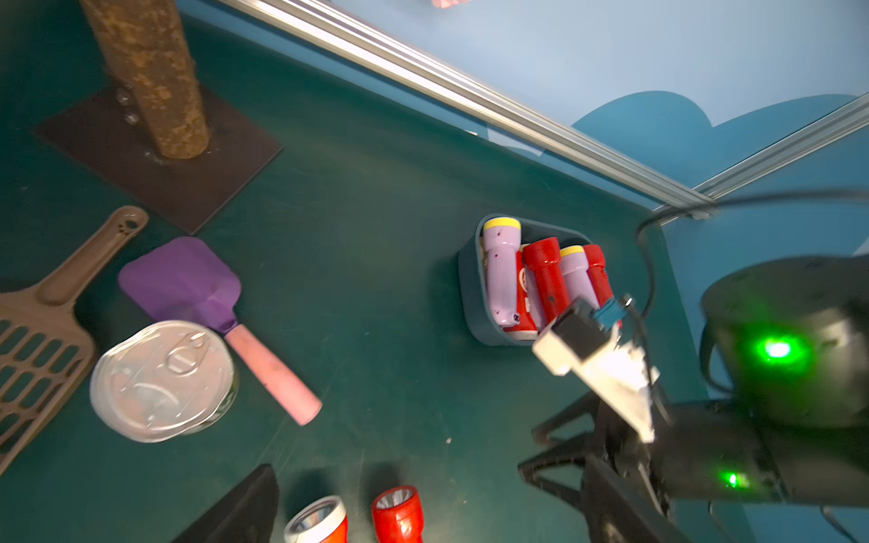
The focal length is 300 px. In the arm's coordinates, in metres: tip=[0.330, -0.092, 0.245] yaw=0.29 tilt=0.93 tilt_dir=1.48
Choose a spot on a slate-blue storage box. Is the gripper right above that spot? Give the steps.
Slate-blue storage box: pixel (470, 301)
Where the gripper would land: (319, 428)
Offset right in the image ≈ 0.153 m
Offset up in the image ≈ 0.131 m
Image right, in the arm's axes = (cos(yaw), sin(yaw)) = (cos(0.29), sin(0.29)) = (0.958, 0.286)
Image up, in the arm's axes = (-sin(yaw), cos(yaw)) = (-0.286, 0.958)
Move = offset right · image right + offset up · image up = 0.153 · (0.958, 0.286) + 0.131 · (-0.286, 0.958) = (0.109, 0.169) m
New position = tip + move = (0.330, -0.092) + (0.109, 0.169) = (0.439, 0.077) m
Length of the move = √(0.109² + 0.169²) = 0.201 m
Lined up (within 0.02 m)? 0.201 ≥ 0.02, so no
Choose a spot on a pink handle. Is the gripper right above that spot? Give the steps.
Pink handle: pixel (274, 376)
Where the gripper would land: (319, 428)
Offset right in the image ≈ -0.047 m
Offset up in the image ≈ 0.041 m
Image right, in the arm's axes = (cos(yaw), sin(yaw)) = (cos(0.29), sin(0.29)) = (0.958, 0.286)
Image up, in the arm's axes = (-sin(yaw), cos(yaw)) = (-0.286, 0.958)
Move = offset right · image right + offset up · image up = -0.047 · (0.958, 0.286) + 0.041 · (-0.286, 0.958) = (-0.057, 0.026) m
New position = tip + move = (0.330, -0.092) + (-0.057, 0.026) = (0.273, -0.066) m
Length of the move = √((-0.057)² + 0.026²) = 0.063 m
Lined up (within 0.02 m)? 0.063 ≥ 0.02, so no
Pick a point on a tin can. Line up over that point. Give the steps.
Tin can: pixel (162, 380)
Where the gripper would land: (319, 428)
Offset right in the image ≈ -0.117 m
Offset up in the image ≈ 0.033 m
Image right, in the arm's axes = (cos(yaw), sin(yaw)) = (cos(0.29), sin(0.29)) = (0.958, 0.286)
Image up, in the arm's axes = (-sin(yaw), cos(yaw)) = (-0.286, 0.958)
Move = offset right · image right + offset up · image up = -0.117 · (0.958, 0.286) + 0.033 · (-0.286, 0.958) = (-0.122, -0.002) m
New position = tip + move = (0.330, -0.092) + (-0.122, -0.002) = (0.208, -0.094) m
Length of the move = √((-0.122)² + (-0.002)²) = 0.122 m
Lined up to begin with (within 0.02 m)? 0.122 ≥ 0.02, so no
